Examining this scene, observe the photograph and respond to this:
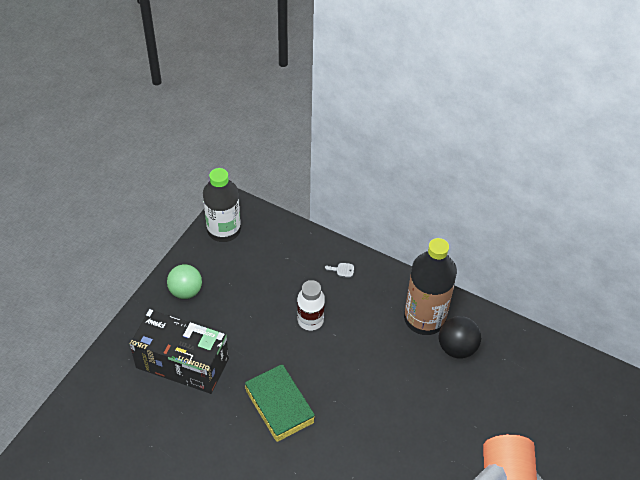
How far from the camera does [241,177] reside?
8.506ft

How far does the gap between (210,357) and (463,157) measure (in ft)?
2.386

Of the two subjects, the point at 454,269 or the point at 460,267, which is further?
the point at 460,267

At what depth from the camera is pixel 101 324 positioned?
7.536ft

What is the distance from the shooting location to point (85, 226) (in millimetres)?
2479

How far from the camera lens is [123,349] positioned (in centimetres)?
152.3

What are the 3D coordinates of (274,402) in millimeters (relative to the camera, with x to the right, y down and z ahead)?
(-69, 245, 1442)

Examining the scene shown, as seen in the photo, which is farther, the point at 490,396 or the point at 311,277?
the point at 311,277

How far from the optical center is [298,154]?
104.28 inches

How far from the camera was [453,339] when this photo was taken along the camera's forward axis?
4.857 ft

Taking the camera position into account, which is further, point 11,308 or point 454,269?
point 11,308

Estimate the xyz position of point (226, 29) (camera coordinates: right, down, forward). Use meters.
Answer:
(-0.290, -0.653, 2.963)

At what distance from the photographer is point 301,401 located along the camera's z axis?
1444 mm

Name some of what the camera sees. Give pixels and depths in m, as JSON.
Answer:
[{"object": "box", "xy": [180, 351], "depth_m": 1.437}, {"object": "ball", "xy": [184, 281], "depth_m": 1.543}]

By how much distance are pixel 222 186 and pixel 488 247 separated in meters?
0.720

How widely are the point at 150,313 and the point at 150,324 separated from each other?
0.066 ft

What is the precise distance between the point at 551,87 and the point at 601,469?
25.68 inches

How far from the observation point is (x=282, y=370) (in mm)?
1476
